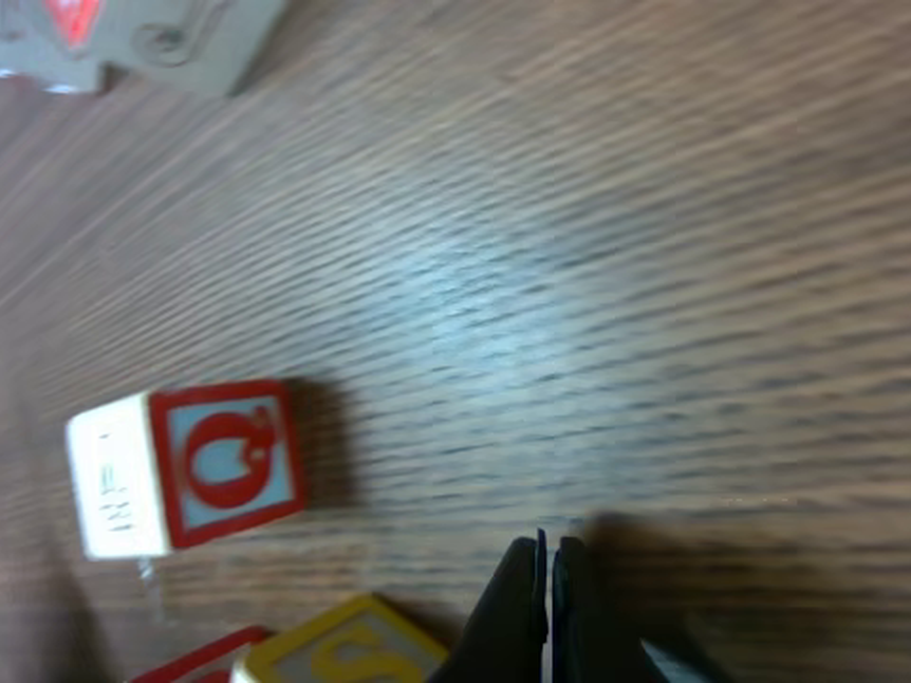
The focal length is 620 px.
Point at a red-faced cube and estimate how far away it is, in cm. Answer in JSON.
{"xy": [185, 465], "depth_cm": 11.2}
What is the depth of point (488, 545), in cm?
10.8
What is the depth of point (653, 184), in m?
0.090
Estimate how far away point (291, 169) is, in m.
0.130
